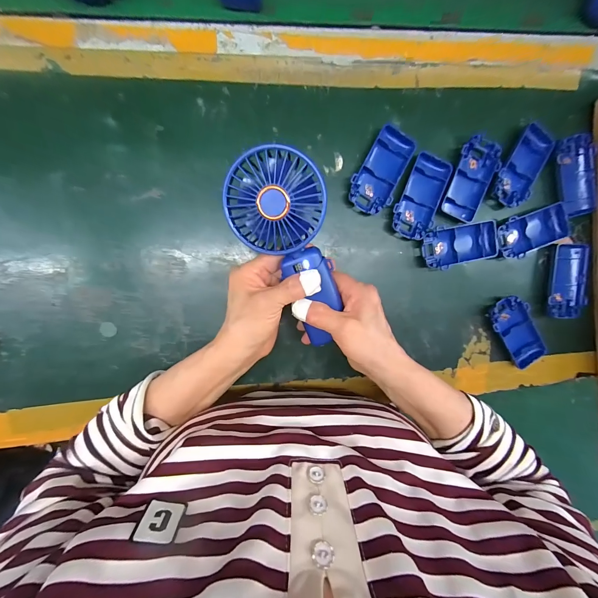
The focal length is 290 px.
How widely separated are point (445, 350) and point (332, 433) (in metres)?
0.219

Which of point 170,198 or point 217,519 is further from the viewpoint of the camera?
point 170,198

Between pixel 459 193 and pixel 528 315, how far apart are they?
6.92 inches

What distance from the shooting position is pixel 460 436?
27.3cm

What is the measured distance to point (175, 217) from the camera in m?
0.311

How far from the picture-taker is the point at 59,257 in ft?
0.980

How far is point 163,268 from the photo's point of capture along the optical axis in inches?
12.27

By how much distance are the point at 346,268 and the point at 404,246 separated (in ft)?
0.259

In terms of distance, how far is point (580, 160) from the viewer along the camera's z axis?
0.361 metres

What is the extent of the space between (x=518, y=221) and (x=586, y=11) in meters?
0.256

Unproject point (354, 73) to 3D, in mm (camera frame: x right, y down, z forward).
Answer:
(61, -246, 313)

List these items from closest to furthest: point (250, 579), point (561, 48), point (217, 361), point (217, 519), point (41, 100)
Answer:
point (250, 579), point (217, 519), point (217, 361), point (41, 100), point (561, 48)

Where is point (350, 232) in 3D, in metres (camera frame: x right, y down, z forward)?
(0.060, -0.078, 0.334)

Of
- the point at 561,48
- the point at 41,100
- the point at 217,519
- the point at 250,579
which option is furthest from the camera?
the point at 561,48

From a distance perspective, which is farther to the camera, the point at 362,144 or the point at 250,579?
the point at 362,144

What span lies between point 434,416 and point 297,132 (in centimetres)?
32.6

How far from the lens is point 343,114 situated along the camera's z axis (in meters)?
0.318

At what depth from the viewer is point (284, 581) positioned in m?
0.148

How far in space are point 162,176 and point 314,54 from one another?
8.13 inches

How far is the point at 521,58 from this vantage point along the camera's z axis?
33.2 cm

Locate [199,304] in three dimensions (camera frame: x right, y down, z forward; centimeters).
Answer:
(-11.4, 0.7, 32.6)

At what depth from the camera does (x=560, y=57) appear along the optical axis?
1.107 feet
